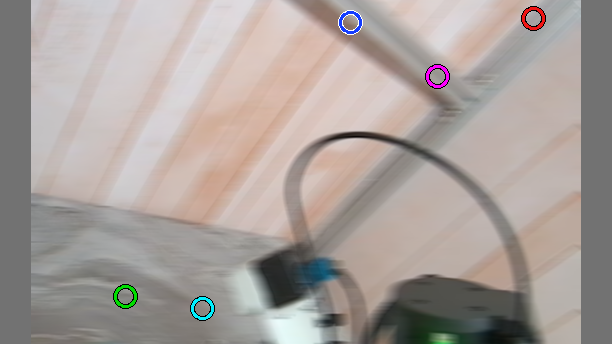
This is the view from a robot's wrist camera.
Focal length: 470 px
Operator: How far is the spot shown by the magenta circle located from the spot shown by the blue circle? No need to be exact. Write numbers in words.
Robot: Seven inches
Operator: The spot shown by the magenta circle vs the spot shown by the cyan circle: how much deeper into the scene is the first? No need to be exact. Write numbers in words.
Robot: Six inches
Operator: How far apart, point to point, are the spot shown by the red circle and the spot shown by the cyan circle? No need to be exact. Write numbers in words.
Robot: Twenty-five inches
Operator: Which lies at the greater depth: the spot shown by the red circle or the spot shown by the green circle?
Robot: The spot shown by the red circle
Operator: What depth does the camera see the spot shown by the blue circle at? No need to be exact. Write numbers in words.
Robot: Twenty-six inches
